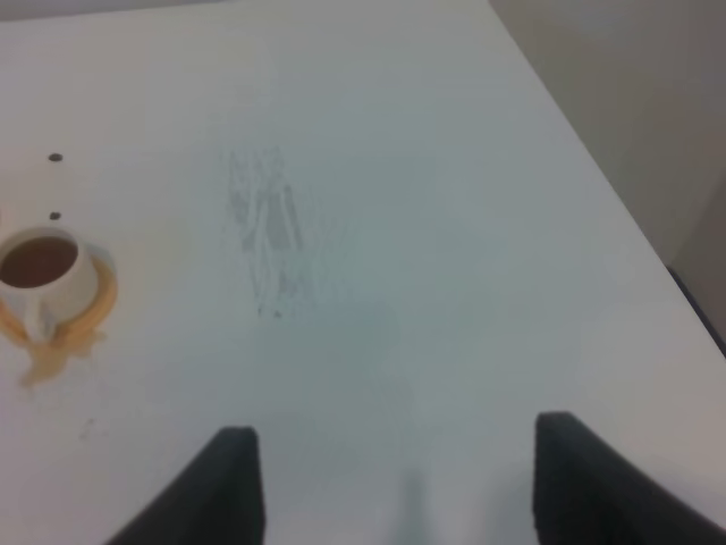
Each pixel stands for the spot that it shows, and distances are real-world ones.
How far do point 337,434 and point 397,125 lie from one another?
0.276 metres

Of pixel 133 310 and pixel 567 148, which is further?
pixel 567 148

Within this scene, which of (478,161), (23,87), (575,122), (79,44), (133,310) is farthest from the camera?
(575,122)

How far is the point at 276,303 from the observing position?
42.8 cm

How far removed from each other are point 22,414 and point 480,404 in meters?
0.249

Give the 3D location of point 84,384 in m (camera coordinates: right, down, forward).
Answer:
(-0.154, 0.060, 0.385)

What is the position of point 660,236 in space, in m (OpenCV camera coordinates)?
(0.439, -0.059, 1.009)

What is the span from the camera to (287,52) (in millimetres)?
610

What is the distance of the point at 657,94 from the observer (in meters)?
0.820

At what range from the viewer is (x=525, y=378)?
0.397 metres

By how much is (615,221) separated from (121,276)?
336 mm

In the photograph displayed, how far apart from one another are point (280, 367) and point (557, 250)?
0.204 m

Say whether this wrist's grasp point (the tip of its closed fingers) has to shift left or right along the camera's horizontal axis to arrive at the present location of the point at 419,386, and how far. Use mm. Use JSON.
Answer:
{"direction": "right", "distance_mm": 29}

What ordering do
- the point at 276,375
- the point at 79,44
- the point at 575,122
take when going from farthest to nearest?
the point at 575,122 > the point at 79,44 > the point at 276,375

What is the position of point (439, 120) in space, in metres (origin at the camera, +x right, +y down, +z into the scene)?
(0.064, -0.126, 0.553)

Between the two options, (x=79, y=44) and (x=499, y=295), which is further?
(x=79, y=44)

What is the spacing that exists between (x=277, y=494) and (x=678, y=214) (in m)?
0.820

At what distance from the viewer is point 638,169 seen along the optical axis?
913 mm

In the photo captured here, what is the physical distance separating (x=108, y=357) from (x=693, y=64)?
2.337 ft

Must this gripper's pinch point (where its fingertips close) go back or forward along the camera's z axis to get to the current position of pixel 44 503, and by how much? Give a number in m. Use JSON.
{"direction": "back", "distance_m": 0.027}

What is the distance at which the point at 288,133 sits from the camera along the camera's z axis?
53.8cm

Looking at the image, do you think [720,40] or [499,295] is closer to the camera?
[499,295]

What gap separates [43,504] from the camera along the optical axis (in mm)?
92

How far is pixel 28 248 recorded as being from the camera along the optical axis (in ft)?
1.338

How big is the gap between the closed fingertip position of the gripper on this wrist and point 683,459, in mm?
47

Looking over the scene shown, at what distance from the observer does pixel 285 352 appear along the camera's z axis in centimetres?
40.4

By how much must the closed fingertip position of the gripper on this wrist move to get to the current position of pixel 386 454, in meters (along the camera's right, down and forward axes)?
(0.009, 0.063, 0.243)
